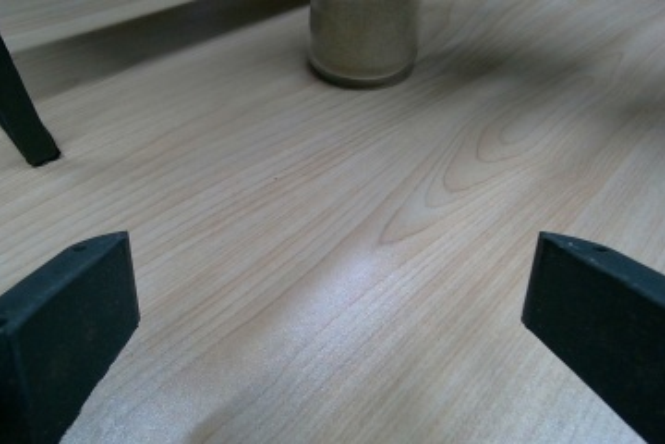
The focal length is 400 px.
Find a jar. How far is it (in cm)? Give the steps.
Location: (364, 36)
Edges: (309, 44), (416, 44)
Size in pixels = 416 - 309 = 107 px
Real size ≈ 4.6 cm
Distance from the camera = focal length * real size / size in pixels = 400 * 4.6 / 107 = 17.2 cm
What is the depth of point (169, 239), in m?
0.11
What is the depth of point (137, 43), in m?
0.20
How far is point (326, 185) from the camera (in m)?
0.13
